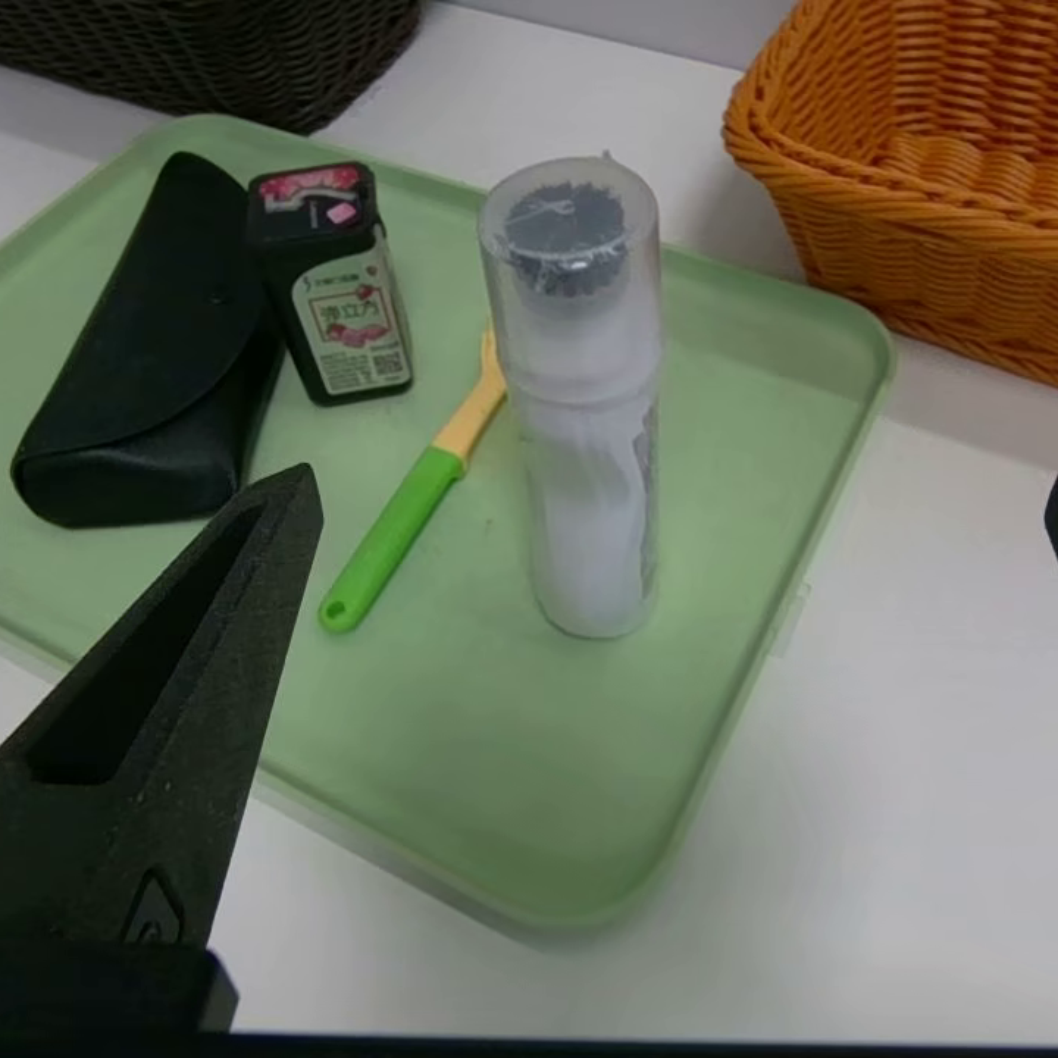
Any idea how wide the white bottle is?
A) 0.019 metres
B) 0.034 metres
C) 0.104 metres
D) 0.059 metres

B

need distance the green tray located at x=503, y=747 to the white bottle located at x=567, y=215
A) 0.301 metres
B) 0.553 metres
C) 1.018 metres
D) 0.164 metres

D

The green tray or the dark brown basket located at x=268, y=60, farther from camera?
A) the green tray
B) the dark brown basket

B

